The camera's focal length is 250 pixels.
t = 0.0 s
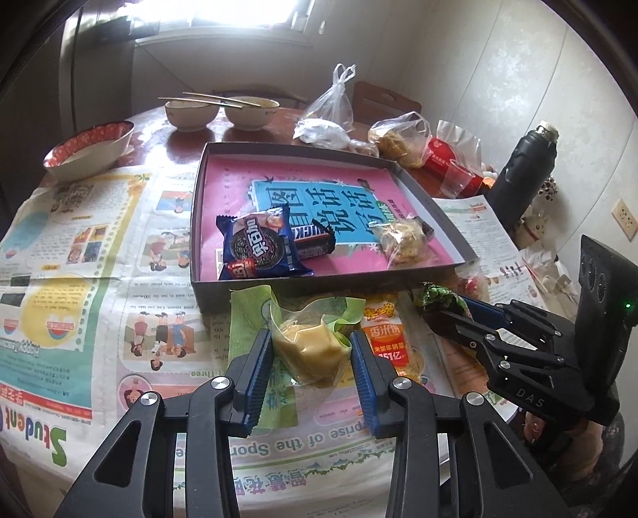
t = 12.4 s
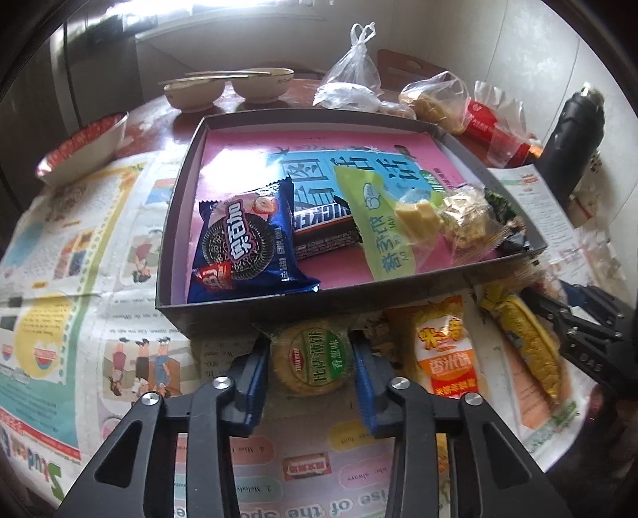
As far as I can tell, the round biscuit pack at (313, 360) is 10.3cm from the camera.
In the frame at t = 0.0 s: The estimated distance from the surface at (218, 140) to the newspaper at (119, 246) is 28.0cm.
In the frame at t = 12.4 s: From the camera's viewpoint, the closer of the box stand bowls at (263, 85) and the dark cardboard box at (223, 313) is the dark cardboard box.
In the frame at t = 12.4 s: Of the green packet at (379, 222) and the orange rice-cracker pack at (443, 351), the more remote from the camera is the green packet.
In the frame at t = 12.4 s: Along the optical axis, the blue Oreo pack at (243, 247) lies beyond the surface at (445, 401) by 4.1cm.
